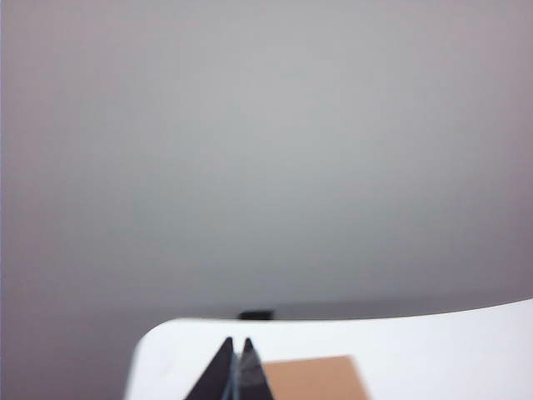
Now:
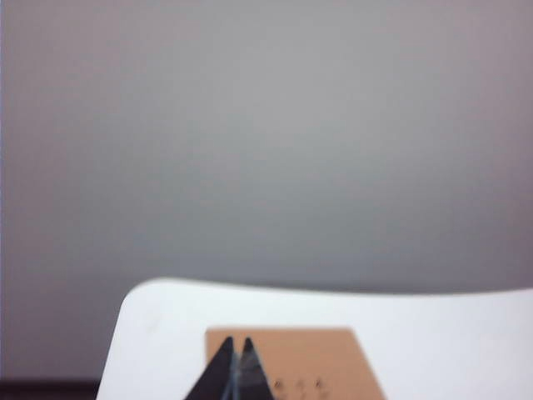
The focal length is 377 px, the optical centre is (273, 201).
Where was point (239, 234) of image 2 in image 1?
[246, 262]
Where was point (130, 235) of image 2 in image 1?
[144, 271]
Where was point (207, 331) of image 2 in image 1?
hidden
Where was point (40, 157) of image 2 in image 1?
[56, 207]
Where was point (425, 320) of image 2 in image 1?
[422, 341]
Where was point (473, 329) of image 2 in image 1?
[468, 347]
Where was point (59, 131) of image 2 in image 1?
[72, 182]
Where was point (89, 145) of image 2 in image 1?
[100, 192]
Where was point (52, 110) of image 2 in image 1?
[65, 164]
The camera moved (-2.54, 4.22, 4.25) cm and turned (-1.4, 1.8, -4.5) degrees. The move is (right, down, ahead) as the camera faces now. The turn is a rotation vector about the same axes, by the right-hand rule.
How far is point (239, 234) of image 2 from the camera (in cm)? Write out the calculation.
Match in image 1: (246, 262)
Lens distortion: small
Without the rotation = (246, 262) rotated by (1.4, -1.8, 4.5) degrees = (230, 250)
Disparity in y = 250 − 234 = 16 px
Pixels from centre = 250 − 201 = 49 px
Depth = (focal length × move down − pixels from centre × move ahead) ÷ disparity = (377 × 4.22 − 49 × 4.25) ÷ 16 = (1590.94 − 208.25) ÷ 16 = 1382.69 ÷ 16 = 86.4 cm
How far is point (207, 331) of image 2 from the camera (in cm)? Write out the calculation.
Match in image 1: hidden, so can't triangulate
Depth by eye ≈ 43.3 cm
